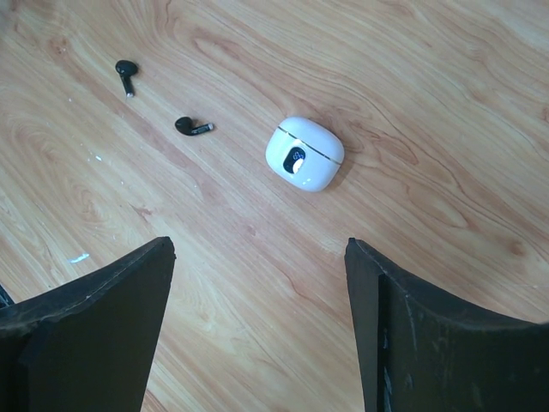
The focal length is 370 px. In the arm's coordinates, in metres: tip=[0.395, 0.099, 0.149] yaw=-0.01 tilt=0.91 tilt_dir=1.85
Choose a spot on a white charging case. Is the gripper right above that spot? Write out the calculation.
White charging case: pixel (304, 153)
Spot straight below the gripper: (325, 223)
Gap right in the image ≈ -0.009 m
Gap up in the image ≈ 0.051 m
Image right, in the arm's axes = (cos(yaw), sin(yaw)) = (cos(-0.01), sin(-0.01)) = (1.000, -0.010)
Image up, in the arm's axes = (-sin(yaw), cos(yaw)) = (0.010, 1.000)
Move = gap right × image right + gap up × image up = -0.009 × (1.000, -0.010) + 0.051 × (0.010, 1.000) = (-0.008, 0.051) m
Target = tip + move = (0.395, 0.099) + (-0.008, 0.051) = (0.387, 0.150) m
Distance to move = √((-0.008)² + 0.051²) = 0.052 m
Lined up (within 0.02 m)? 0.052 ≥ 0.02, so no
